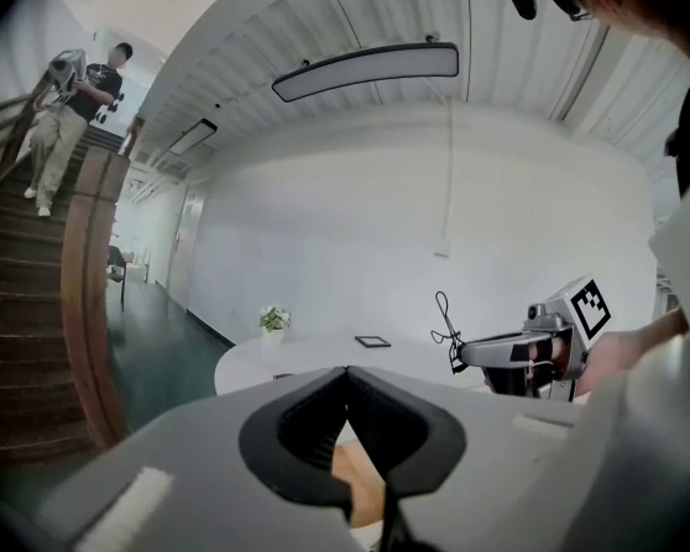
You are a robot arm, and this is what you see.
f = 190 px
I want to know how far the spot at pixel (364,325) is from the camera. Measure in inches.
Roughly 49.7 inches.
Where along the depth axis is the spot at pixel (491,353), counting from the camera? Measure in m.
Roughly 0.159 meters.
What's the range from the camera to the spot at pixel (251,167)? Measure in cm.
Roughly 193.4 centimeters.
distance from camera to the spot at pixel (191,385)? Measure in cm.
Roughly 111.5 centimeters.
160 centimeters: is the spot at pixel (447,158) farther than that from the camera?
No.
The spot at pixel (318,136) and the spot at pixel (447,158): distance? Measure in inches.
Roughly 47.8 inches.
